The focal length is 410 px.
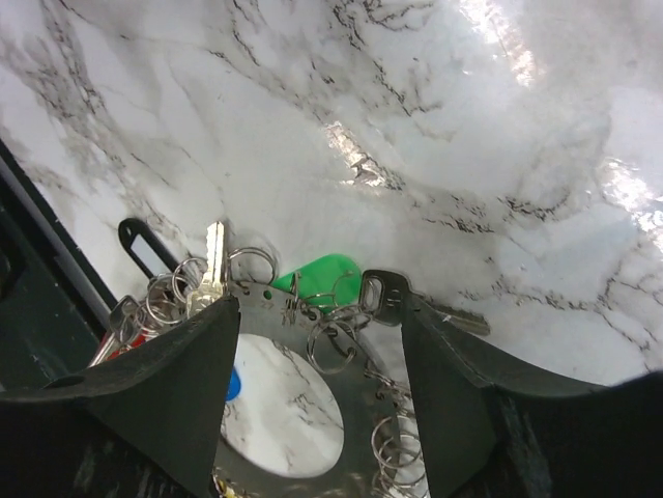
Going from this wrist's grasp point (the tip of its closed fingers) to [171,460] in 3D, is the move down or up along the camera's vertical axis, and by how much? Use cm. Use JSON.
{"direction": "down", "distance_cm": 2.6}

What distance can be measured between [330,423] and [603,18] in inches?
7.42

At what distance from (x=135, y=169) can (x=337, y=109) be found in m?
0.112

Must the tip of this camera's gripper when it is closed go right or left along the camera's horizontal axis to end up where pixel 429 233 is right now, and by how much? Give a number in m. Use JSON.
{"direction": "right", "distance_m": 0.042}

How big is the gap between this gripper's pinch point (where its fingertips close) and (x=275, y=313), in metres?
0.044

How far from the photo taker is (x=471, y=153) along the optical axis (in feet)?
0.459

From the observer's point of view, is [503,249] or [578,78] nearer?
[578,78]

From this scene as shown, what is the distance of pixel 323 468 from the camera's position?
20.6cm

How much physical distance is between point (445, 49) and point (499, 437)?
4.75 inches

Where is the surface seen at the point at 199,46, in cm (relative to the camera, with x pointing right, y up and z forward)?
(-5.7, 8.6, 16.9)

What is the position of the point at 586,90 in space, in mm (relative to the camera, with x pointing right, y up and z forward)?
(77, 49, 123)

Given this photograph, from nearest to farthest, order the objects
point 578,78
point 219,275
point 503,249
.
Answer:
point 578,78 < point 503,249 < point 219,275

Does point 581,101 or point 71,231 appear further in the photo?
point 71,231

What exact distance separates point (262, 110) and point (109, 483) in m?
0.138

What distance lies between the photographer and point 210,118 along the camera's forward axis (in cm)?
17.7

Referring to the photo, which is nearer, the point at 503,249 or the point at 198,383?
the point at 198,383

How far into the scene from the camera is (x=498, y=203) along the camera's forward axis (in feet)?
0.462

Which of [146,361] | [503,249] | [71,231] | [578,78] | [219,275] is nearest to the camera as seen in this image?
[146,361]

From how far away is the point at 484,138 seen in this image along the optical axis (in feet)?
0.450

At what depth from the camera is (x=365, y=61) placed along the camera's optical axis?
0.145 m

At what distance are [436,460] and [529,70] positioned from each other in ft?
0.386

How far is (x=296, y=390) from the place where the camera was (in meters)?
0.199

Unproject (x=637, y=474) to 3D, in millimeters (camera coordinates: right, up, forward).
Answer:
(29, -21, 39)

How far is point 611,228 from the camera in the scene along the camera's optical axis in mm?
130

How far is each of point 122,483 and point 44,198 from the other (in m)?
0.226

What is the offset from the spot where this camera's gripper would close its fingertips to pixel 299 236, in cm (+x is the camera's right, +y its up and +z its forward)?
(-0.9, 2.6, 2.6)

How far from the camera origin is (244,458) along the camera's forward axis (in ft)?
0.746
